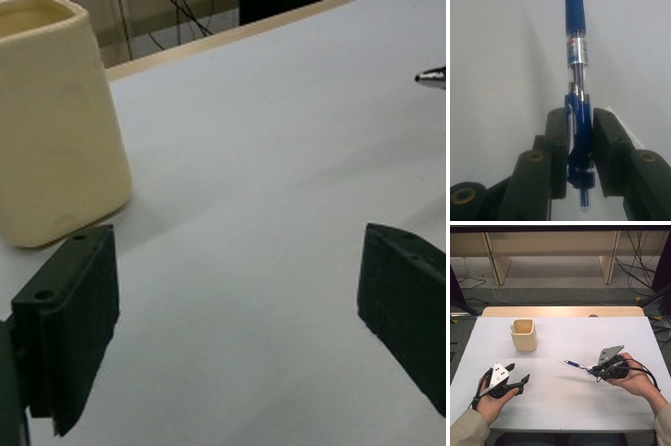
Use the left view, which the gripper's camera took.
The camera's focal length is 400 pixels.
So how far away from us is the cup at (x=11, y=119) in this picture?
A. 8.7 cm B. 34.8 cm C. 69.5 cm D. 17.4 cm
D.
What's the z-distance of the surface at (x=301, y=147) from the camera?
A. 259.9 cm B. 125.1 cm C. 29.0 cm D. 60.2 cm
C.
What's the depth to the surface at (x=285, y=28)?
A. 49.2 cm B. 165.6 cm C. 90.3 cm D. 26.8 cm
A.
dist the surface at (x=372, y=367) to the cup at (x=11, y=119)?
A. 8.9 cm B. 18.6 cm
B.
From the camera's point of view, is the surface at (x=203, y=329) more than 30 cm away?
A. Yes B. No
B.
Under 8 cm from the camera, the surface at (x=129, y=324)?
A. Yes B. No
B.
